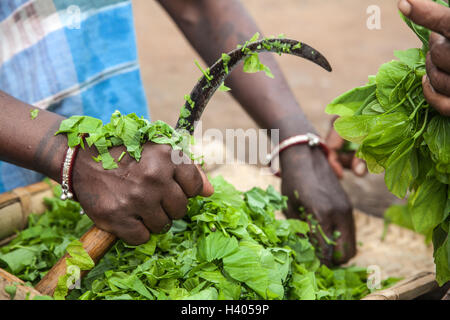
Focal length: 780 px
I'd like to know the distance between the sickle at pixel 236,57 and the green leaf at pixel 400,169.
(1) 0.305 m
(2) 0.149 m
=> (2)
